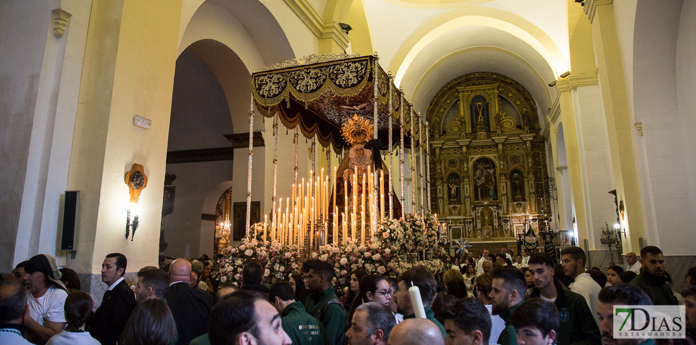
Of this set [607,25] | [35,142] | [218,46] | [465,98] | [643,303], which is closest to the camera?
[643,303]

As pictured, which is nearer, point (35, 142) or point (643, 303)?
point (643, 303)

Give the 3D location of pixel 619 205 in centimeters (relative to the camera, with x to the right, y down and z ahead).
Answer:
(504, 61, 878)

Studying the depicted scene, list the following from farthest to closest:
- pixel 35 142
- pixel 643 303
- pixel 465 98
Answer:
pixel 465 98, pixel 35 142, pixel 643 303

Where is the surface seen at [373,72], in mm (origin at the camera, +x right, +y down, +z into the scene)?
(376, -1481, 7004)

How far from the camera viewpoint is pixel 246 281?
13.3 ft

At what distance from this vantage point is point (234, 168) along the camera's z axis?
39.4 ft

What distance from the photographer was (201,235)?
1470 cm

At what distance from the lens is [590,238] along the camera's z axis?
12695 mm

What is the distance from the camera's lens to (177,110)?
15375mm

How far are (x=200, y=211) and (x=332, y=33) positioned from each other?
7.00 meters

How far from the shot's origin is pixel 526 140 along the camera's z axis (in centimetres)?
2375

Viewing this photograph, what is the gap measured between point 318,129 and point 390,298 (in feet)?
21.0

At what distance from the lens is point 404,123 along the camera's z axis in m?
8.70

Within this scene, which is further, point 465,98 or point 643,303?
point 465,98

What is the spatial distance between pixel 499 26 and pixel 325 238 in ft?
42.0

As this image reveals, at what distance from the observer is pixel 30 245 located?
224 inches

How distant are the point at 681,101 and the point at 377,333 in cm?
711

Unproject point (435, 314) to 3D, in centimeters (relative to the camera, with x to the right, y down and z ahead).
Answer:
(71, 115, 384)

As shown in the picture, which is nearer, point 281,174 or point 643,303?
point 643,303

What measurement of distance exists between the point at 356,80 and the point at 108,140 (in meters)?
3.51

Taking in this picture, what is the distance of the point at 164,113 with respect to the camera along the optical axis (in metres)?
7.05

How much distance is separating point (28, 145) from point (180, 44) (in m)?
4.00
